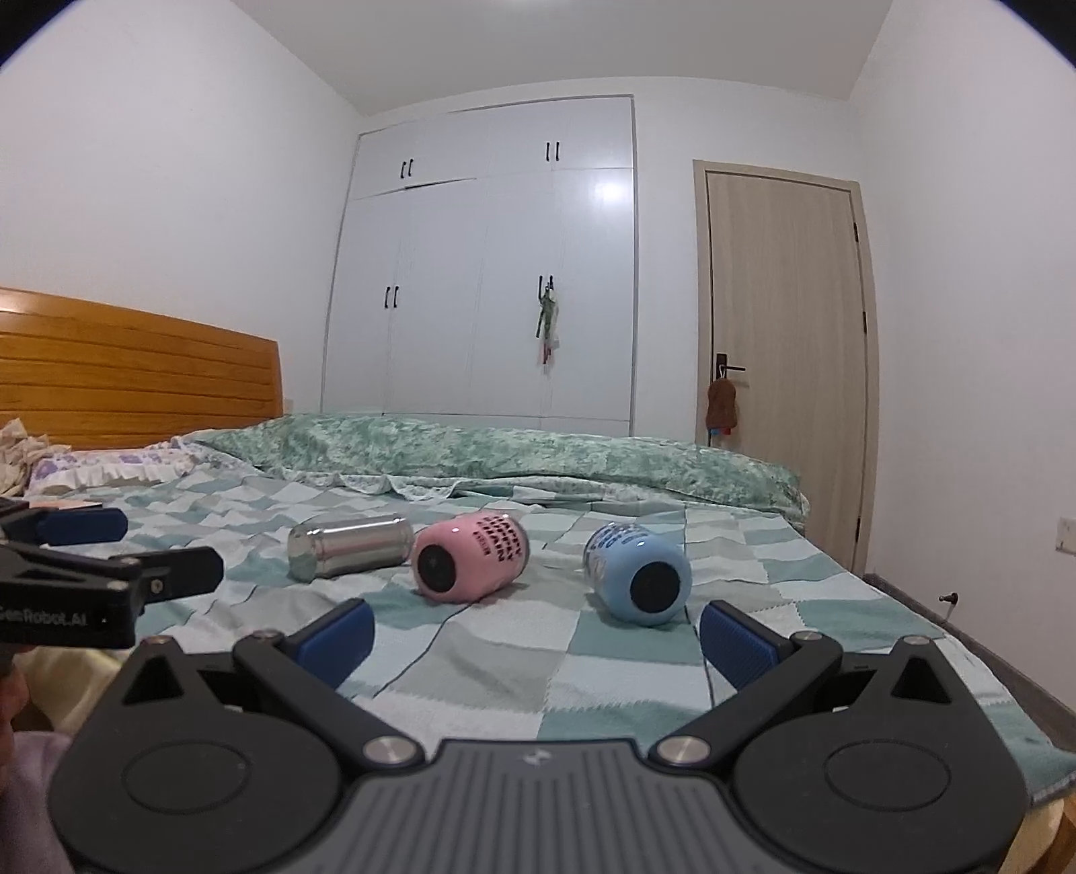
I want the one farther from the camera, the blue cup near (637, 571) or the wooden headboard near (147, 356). the wooden headboard
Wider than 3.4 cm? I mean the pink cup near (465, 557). yes
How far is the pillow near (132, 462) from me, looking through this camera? approximately 103 cm
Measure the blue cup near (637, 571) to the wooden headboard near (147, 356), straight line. approximately 193 cm
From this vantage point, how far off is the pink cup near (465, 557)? approximately 44 cm
